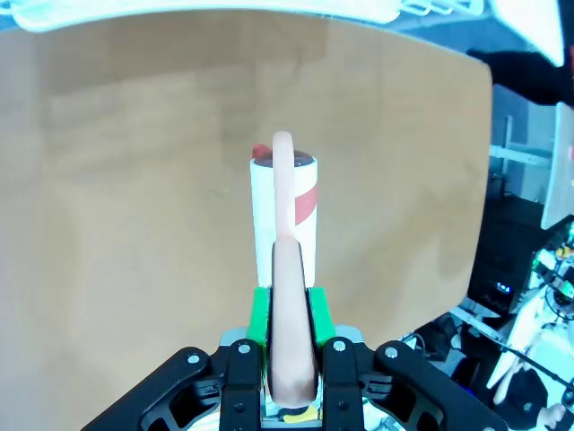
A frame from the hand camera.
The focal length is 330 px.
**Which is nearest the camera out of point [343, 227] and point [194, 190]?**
Point [194, 190]

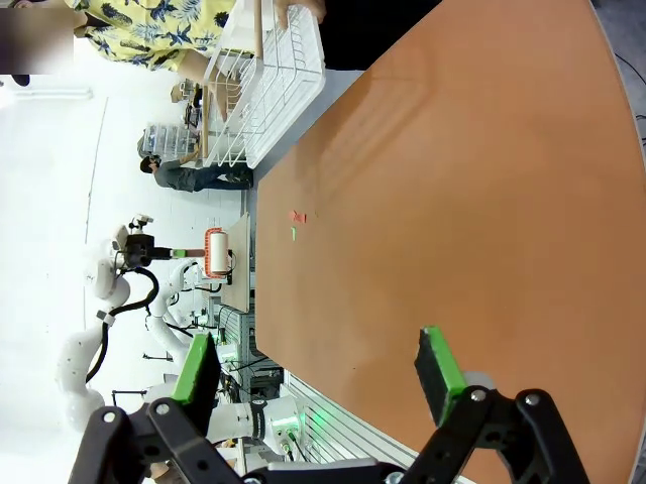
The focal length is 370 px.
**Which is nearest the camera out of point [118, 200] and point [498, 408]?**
Point [498, 408]

